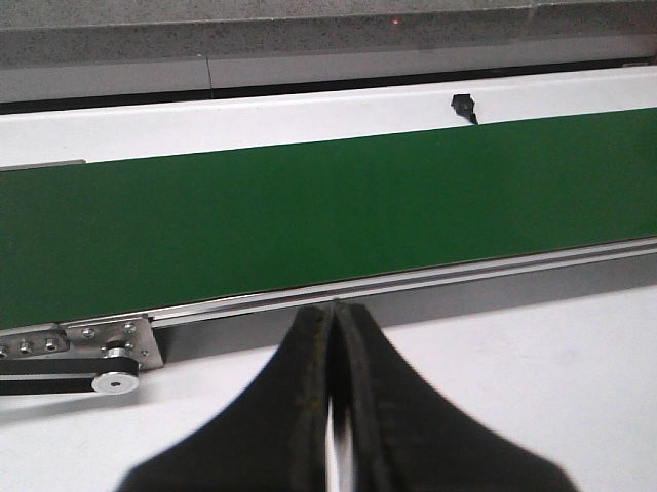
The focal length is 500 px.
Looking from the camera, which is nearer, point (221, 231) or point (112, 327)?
point (112, 327)

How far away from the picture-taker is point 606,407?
0.359m

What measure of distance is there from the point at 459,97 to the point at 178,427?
0.462 meters

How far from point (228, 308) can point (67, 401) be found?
132 mm

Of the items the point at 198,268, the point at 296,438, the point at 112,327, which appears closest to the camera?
the point at 296,438

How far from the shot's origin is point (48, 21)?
502 mm

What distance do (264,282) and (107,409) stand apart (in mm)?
139

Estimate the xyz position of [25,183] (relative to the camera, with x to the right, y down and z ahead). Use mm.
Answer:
(-234, -30, 390)

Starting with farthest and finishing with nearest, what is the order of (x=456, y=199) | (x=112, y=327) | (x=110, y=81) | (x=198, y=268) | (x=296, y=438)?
(x=110, y=81)
(x=456, y=199)
(x=198, y=268)
(x=112, y=327)
(x=296, y=438)

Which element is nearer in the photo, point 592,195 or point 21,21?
point 592,195

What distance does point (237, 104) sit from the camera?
1.929 ft

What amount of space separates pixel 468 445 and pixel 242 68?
0.561 metres

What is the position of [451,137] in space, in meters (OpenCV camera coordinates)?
(0.108, -0.076, 0.448)

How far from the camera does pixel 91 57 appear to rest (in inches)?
20.78

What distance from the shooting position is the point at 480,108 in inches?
23.75

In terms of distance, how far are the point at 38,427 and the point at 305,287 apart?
0.199 meters

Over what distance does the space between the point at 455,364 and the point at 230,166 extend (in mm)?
235

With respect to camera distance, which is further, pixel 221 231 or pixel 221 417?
pixel 221 231

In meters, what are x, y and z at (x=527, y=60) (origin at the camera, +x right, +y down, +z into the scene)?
(0.251, -0.206, 0.643)

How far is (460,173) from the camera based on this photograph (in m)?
0.416

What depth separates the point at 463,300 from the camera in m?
0.418

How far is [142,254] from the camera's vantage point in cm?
35.0

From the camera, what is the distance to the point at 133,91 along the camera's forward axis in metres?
0.575
